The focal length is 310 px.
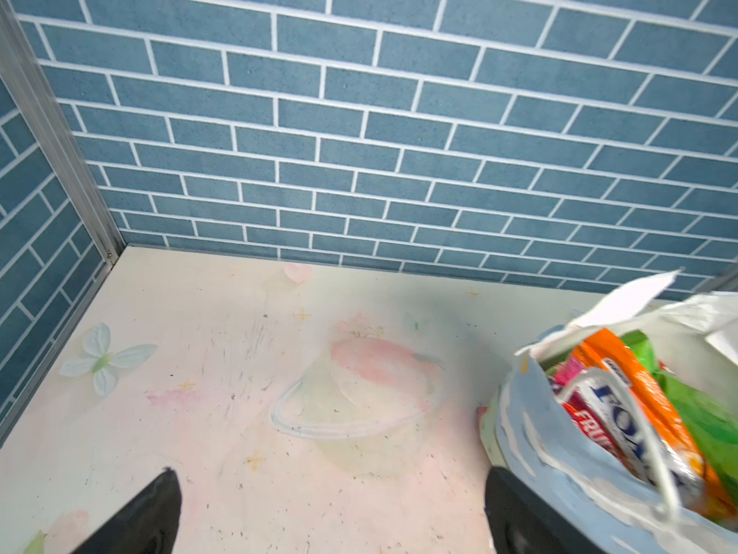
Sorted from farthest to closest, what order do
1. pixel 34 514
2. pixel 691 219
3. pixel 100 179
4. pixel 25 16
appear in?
pixel 691 219 > pixel 100 179 > pixel 25 16 > pixel 34 514

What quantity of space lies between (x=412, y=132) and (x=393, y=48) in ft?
0.324

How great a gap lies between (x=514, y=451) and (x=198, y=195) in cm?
54.6

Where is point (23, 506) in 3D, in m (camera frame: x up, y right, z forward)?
(-0.220, -0.357, 0.265)

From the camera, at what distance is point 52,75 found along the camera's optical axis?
376mm

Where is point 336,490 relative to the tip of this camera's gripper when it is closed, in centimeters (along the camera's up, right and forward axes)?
(-17.8, -2.8, 25.6)

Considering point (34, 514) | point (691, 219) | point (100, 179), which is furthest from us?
point (691, 219)

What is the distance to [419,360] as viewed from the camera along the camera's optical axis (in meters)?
0.489

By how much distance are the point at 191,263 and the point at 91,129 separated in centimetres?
22.5

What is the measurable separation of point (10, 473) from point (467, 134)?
0.676m

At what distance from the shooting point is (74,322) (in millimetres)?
405

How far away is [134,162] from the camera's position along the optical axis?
458 millimetres

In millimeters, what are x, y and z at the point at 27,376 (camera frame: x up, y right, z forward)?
(-133, -493, 382)

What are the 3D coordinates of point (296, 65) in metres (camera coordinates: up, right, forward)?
(0.248, -0.094, 0.398)

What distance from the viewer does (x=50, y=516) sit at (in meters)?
0.266

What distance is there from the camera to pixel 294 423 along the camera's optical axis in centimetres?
38.5

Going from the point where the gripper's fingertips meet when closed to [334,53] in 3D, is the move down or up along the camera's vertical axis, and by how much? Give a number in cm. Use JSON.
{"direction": "up", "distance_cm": 31.1}

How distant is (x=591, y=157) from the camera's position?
0.512 metres

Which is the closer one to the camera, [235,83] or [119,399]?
[119,399]

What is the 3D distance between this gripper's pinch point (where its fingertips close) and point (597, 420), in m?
0.285

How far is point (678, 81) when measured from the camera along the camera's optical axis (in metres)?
0.453

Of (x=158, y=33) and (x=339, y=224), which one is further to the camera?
(x=339, y=224)

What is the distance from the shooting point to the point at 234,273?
0.522 m

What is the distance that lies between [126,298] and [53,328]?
120 millimetres

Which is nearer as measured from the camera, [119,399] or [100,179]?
[119,399]

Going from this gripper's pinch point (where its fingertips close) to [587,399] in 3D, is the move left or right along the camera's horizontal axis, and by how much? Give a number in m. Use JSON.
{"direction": "right", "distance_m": 0.195}

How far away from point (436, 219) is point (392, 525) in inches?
16.74
